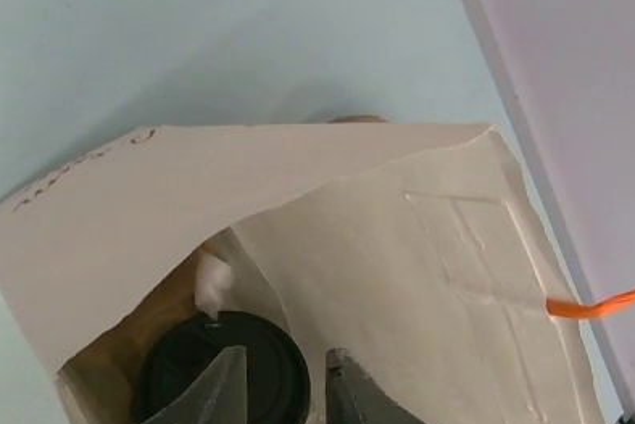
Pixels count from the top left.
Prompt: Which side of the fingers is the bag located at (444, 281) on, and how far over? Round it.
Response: 6 cm right

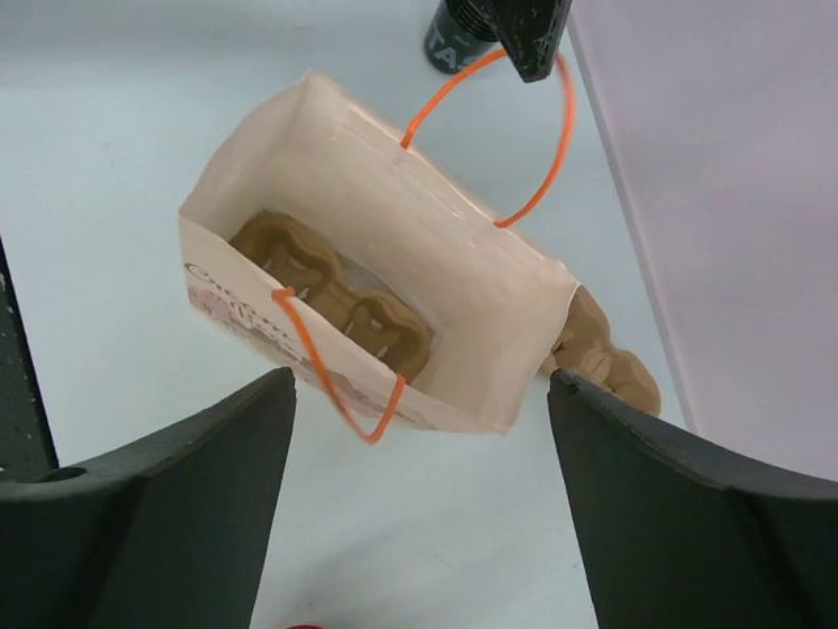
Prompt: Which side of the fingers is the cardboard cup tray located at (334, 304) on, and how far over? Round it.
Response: 8 cm left

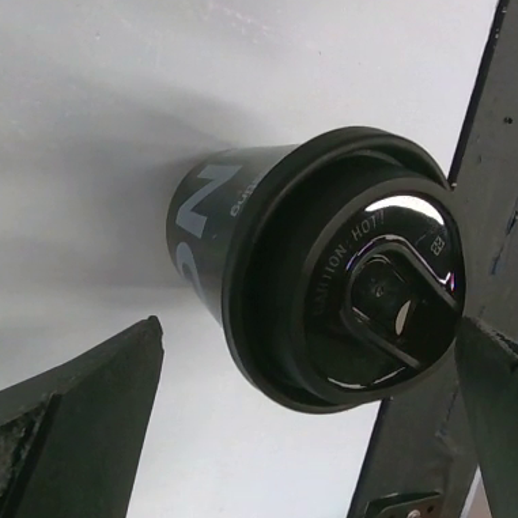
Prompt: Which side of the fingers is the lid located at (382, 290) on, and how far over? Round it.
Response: 2 cm right

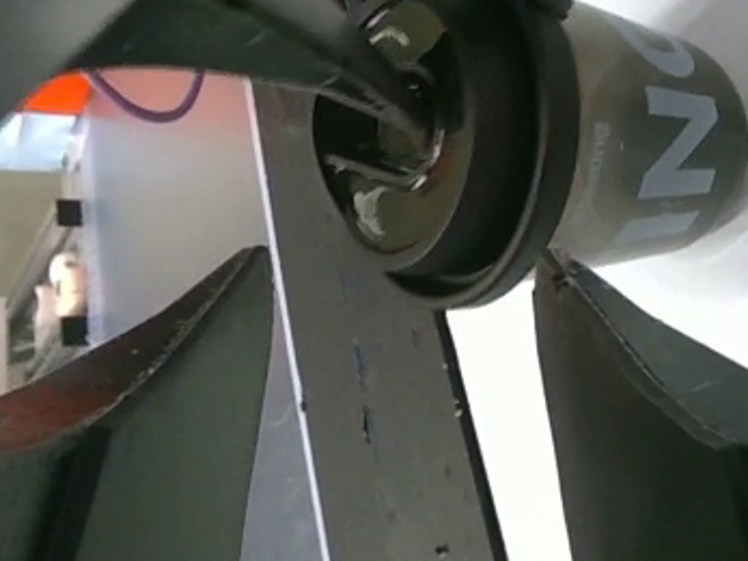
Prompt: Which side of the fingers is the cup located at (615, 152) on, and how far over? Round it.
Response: 5 cm right

